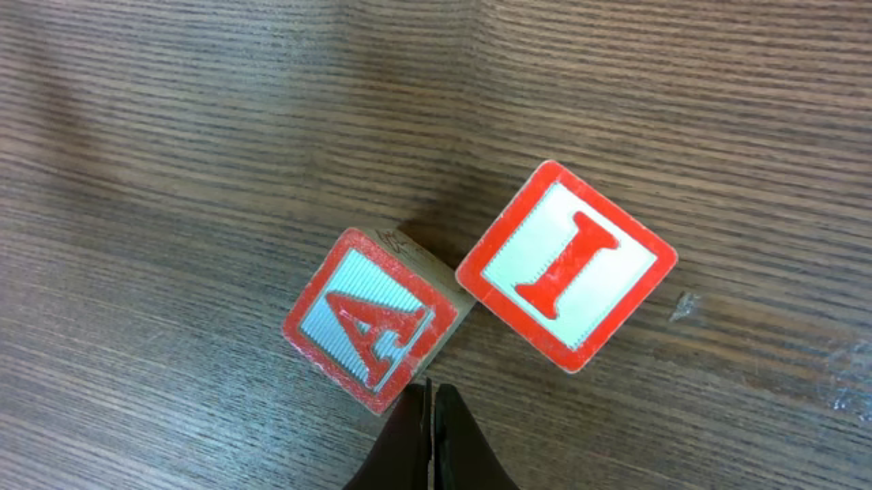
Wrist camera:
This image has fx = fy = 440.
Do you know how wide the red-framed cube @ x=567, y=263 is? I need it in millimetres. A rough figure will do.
29mm
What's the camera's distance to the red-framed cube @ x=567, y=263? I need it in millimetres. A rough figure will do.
82mm
